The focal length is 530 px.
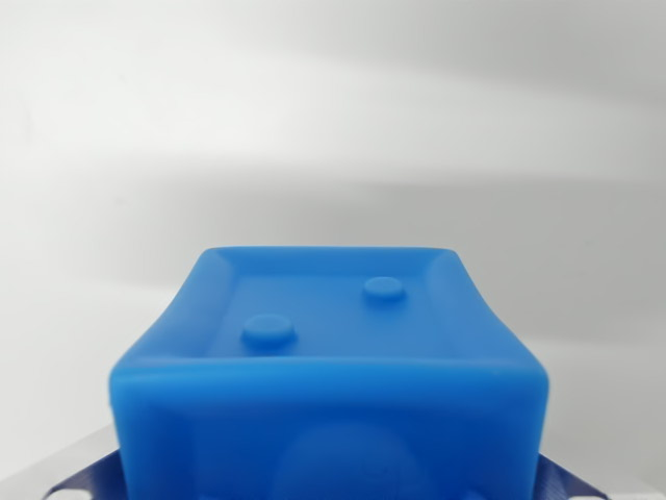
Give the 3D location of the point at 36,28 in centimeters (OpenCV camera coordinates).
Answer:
(-9.1, -6.7, 15.8)

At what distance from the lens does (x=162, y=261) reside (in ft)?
0.586

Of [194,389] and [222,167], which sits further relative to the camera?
[222,167]

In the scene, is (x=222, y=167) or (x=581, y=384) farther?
(x=581, y=384)

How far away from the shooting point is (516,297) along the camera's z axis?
0.181 metres

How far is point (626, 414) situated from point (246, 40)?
7.22 inches

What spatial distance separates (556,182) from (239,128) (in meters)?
0.102

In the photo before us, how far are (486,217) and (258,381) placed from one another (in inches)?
4.88

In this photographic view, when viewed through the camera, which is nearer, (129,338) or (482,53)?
(482,53)

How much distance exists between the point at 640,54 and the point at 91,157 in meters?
0.172

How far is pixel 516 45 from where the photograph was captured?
0.158 m

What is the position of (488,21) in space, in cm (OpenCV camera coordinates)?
(4.3, -6.8, 15.6)

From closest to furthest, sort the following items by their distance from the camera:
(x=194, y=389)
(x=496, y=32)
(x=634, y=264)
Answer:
(x=194, y=389) < (x=496, y=32) < (x=634, y=264)

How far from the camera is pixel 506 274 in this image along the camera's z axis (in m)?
0.179

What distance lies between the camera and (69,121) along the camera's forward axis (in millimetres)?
166

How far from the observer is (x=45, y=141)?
0.550 feet

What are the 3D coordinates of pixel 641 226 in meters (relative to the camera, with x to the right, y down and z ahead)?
(0.098, -0.008, 0.173)

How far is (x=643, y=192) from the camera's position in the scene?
17.0 centimetres

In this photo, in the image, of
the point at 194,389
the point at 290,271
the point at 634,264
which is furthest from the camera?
the point at 634,264

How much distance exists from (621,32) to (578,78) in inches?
0.67

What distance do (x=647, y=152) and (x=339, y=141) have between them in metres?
0.097

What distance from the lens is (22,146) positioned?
0.168 metres

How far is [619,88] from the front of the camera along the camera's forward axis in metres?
0.161
